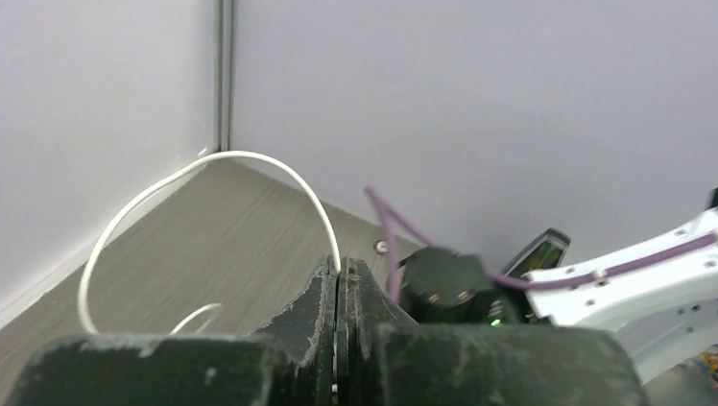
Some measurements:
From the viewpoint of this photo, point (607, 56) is 607 mm away.
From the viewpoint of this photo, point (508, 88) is 679 mm away.
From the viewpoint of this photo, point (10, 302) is 571 mm away.
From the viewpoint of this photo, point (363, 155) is 846 mm away.
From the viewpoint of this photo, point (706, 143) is 622 mm away.
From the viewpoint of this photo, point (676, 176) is 660 mm away.
